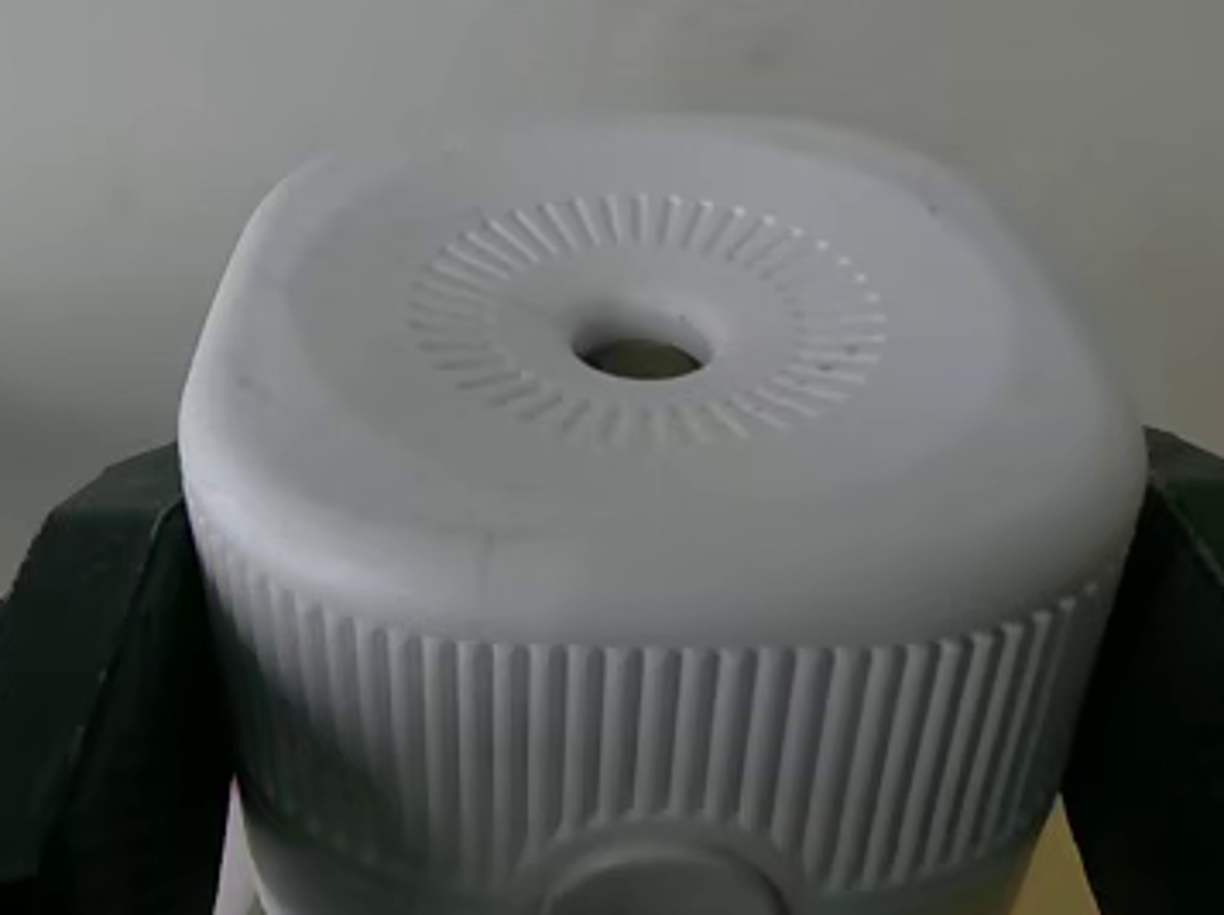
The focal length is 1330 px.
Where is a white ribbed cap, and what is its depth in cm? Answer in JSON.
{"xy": [656, 693], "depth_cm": 6.6}
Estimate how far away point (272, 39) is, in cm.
24.1
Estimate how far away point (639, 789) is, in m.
0.070
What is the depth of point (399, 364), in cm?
8.0
